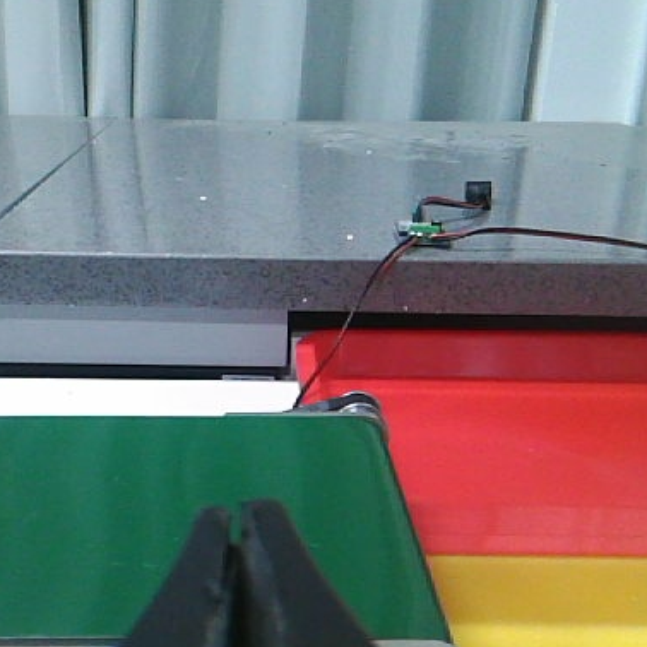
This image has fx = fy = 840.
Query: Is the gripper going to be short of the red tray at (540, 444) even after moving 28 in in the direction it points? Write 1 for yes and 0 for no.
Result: 0
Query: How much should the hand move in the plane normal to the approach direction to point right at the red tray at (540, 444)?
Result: Right: 7.1 in; down: 6.8 in.
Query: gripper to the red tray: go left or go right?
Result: Right.
